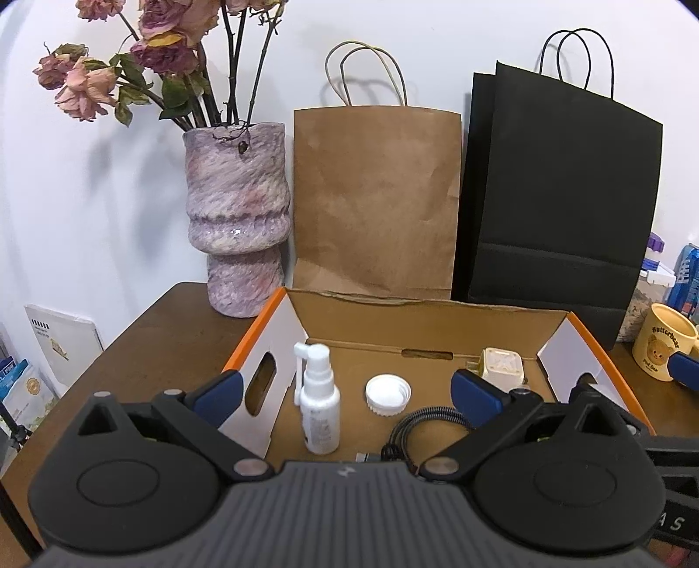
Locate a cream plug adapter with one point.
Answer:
[503,368]

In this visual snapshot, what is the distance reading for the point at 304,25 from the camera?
13.04 inches

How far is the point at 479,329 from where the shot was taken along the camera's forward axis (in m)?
0.34

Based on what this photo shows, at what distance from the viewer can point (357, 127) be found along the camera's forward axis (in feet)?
1.15

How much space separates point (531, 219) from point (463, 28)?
0.903 ft

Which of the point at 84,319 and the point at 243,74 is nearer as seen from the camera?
the point at 243,74

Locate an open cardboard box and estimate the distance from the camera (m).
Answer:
[430,321], 0.342 m

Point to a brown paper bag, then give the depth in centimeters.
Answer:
[376,197], 37.1 centimeters

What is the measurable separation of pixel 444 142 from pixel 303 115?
17.6 centimetres

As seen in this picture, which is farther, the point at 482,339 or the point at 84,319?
the point at 84,319

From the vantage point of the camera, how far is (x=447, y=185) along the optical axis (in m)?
0.36

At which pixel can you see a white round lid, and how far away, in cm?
[388,396], 28.2 cm

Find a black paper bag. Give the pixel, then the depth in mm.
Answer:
(564, 197), 295 mm

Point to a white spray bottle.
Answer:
[318, 402]

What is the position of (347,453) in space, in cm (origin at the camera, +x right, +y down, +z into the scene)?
(-0.1, 13.1, 24.3)

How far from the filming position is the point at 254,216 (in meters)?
0.35

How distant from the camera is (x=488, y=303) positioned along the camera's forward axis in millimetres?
358

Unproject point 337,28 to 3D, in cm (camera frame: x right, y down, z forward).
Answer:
(-1.4, -35.2, 33.0)

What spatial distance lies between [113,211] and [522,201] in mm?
666

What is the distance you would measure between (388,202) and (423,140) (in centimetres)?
8.5

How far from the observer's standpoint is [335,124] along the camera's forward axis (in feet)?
1.17

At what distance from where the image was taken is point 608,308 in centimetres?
33.7

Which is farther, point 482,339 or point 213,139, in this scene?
point 482,339
